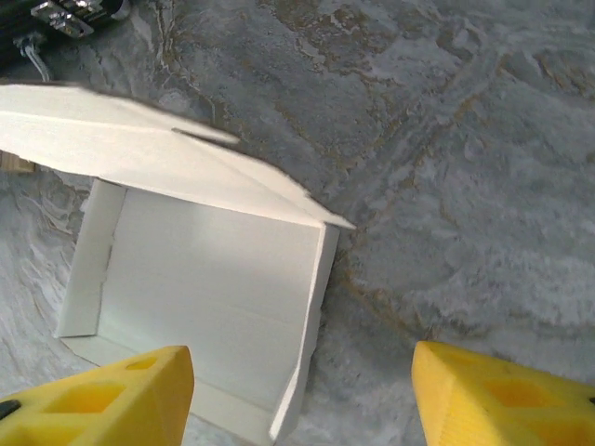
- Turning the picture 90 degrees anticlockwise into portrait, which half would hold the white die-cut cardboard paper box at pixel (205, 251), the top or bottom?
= bottom
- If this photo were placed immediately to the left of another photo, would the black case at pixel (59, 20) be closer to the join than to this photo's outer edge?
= no
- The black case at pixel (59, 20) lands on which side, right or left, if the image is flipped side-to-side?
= right
